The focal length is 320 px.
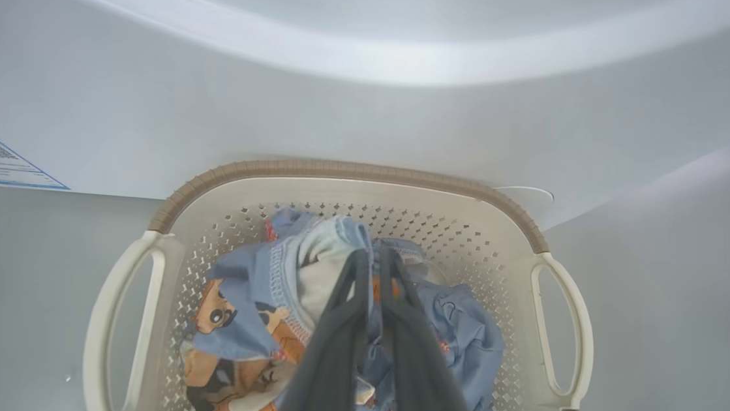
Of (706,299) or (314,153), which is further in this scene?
(706,299)

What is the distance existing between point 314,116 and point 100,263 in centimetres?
30.0

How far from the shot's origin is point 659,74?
16.2 cm

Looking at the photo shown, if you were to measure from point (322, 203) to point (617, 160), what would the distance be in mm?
239

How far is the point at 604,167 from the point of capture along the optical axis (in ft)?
0.810

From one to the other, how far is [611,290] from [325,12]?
0.471 m

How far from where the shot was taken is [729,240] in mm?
462

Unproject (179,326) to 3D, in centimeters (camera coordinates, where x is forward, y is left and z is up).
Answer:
(22.1, 12.7, -8.3)

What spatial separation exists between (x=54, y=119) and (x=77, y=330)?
0.212 metres

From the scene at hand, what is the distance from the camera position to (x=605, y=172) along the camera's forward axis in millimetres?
252

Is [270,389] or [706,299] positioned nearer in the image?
[270,389]

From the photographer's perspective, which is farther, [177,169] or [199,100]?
[177,169]

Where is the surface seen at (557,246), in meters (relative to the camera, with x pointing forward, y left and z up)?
(0.418, -0.261, -0.056)

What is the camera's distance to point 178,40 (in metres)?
0.167

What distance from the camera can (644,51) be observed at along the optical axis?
154mm

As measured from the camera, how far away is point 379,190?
10.80 inches

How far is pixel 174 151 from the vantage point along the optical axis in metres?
0.259

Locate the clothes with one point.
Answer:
[259,278]
